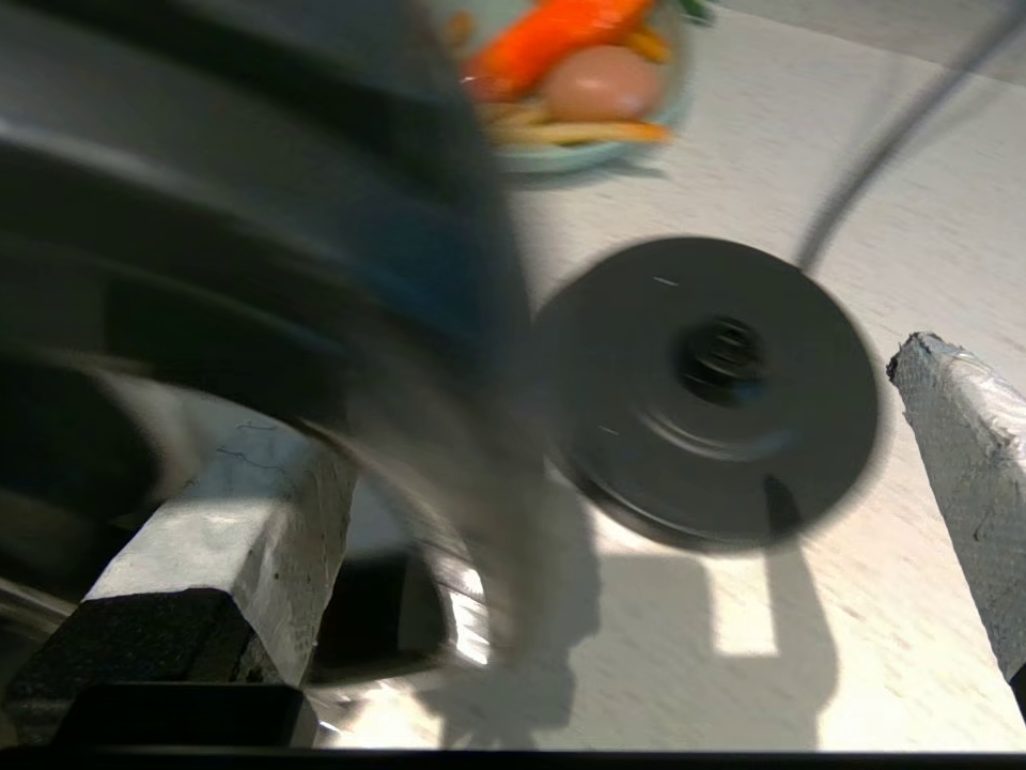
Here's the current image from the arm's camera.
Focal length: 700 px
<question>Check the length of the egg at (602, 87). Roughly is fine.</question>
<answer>6 centimeters</answer>
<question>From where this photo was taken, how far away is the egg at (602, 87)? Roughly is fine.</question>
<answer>33 centimeters</answer>
